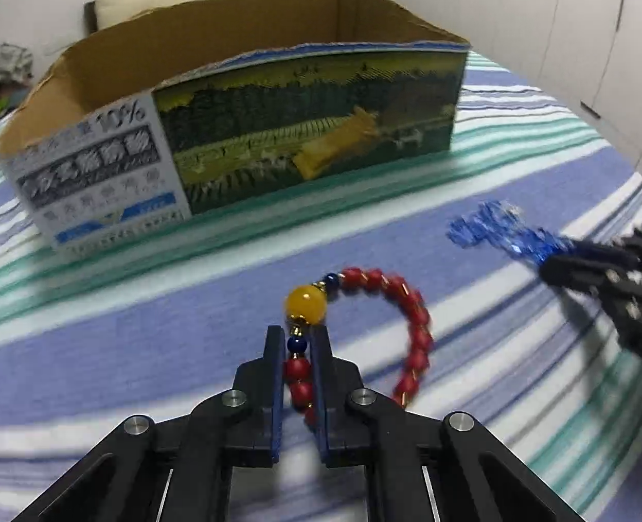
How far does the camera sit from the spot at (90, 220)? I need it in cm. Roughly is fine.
13
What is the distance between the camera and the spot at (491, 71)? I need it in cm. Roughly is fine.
36
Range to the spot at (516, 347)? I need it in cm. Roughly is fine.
13
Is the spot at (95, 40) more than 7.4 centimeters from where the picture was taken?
Yes
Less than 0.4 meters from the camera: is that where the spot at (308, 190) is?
Yes
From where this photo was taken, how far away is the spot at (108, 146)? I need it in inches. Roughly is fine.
4
